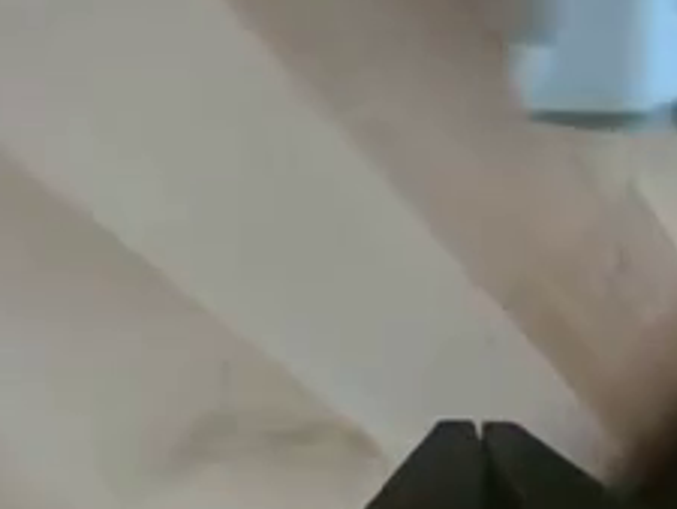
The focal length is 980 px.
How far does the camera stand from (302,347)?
0.221m

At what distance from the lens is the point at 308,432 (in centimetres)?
23.4

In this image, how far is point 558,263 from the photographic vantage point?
241 millimetres

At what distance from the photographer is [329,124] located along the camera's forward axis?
0.195 m

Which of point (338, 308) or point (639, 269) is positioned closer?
point (338, 308)

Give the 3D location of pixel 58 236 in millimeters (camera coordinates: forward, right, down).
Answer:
(184, -51, -3)

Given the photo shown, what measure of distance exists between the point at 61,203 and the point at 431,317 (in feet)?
0.303

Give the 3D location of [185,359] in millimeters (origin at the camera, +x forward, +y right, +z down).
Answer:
(209, -32, 23)

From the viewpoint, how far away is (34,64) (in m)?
0.167

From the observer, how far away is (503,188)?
22.2 cm

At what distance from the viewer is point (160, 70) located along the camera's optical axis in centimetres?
17.6

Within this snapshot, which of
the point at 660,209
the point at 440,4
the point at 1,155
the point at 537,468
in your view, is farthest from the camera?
the point at 660,209

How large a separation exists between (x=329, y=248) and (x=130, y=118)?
53 mm

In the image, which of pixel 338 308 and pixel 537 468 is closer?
pixel 537 468

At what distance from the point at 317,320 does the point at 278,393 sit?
0.066 ft

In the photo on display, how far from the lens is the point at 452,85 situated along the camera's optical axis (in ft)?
0.666

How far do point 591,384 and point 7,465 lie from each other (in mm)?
155

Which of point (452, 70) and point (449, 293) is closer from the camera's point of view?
point (452, 70)

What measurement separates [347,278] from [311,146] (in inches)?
1.35

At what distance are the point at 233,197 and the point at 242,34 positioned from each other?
0.033 m

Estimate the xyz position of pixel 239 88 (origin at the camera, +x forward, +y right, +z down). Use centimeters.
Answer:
(18.4, -1.8, -3.1)

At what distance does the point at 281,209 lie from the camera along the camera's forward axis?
0.201 metres

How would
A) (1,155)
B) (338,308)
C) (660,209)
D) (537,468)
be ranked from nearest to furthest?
(537,468) < (1,155) < (338,308) < (660,209)
